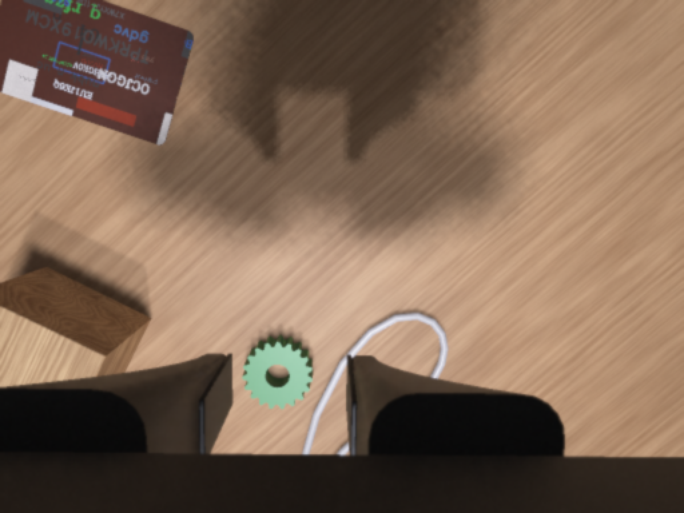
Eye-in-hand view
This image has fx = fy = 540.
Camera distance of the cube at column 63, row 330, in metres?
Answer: 0.21 m
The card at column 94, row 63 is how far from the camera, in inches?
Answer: 10 in
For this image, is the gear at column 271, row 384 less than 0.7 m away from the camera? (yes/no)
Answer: yes
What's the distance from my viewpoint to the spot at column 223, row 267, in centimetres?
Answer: 26 cm
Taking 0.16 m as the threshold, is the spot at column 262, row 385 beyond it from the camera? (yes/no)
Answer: yes
